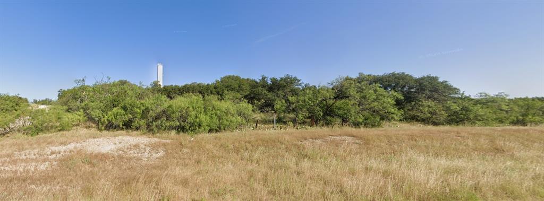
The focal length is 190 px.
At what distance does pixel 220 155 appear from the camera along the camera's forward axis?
21.8 feet

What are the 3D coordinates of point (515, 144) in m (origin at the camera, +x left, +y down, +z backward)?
(-10.53, 1.91, -8.01)

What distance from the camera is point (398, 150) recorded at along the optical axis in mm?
7004

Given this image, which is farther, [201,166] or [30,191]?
[201,166]

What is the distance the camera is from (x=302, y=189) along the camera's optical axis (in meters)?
3.26

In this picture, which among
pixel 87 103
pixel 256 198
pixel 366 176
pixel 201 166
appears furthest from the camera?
pixel 87 103

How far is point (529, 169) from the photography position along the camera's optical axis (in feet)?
13.9

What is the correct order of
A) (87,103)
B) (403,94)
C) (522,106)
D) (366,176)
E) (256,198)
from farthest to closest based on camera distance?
(403,94)
(522,106)
(87,103)
(366,176)
(256,198)

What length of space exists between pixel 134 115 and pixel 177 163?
875 centimetres

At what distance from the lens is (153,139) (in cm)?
919

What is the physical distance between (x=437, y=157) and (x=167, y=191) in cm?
789

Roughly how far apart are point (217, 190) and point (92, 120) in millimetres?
15124

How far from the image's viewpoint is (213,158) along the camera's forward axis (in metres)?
6.19

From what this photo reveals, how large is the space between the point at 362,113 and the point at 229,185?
15715 mm

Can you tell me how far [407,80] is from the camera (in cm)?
2878

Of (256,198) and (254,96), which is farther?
(254,96)

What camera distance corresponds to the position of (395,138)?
906 centimetres

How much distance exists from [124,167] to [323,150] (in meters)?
6.29

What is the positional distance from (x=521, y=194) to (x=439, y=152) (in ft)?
14.3

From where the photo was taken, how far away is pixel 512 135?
10.2 metres

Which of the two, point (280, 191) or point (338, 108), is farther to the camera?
point (338, 108)

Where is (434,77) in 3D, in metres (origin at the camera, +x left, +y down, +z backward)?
(-24.20, -3.40, -27.53)

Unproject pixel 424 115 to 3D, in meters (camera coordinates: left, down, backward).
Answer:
(-17.12, 1.67, -20.77)
